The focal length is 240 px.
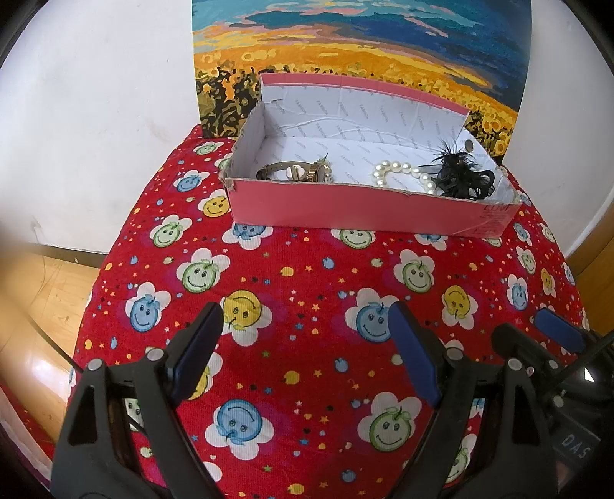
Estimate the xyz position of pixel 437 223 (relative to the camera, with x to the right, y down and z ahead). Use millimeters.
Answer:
(114, -18, 177)

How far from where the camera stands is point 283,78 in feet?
0.73

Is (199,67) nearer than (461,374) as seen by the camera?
No

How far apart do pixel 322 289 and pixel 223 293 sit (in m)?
0.07

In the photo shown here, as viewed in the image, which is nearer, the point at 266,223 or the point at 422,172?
the point at 266,223

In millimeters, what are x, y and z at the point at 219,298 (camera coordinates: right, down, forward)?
(-57, 37, 150)

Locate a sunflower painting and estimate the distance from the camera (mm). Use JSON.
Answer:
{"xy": [361, 50], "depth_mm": 206}

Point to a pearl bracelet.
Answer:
(405, 169)

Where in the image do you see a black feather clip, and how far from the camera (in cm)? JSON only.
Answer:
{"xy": [459, 175], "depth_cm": 19.5}

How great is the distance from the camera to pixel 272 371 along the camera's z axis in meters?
0.12

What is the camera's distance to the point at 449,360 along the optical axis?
62 mm

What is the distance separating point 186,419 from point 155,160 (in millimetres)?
451

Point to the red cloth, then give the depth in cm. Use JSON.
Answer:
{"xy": [315, 276], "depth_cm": 16.4}

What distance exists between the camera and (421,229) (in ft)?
0.61

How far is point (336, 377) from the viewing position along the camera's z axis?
123mm

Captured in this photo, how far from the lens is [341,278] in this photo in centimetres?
16.4

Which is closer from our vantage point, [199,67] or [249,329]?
[249,329]

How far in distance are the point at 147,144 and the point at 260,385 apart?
0.45m

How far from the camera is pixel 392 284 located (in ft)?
0.53

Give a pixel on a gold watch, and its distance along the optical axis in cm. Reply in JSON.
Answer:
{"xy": [297, 172], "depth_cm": 22.2}

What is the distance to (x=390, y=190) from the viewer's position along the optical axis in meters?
0.15

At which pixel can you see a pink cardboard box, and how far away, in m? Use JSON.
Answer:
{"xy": [345, 209], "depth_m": 0.171}

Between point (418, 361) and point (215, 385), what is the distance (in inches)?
4.43
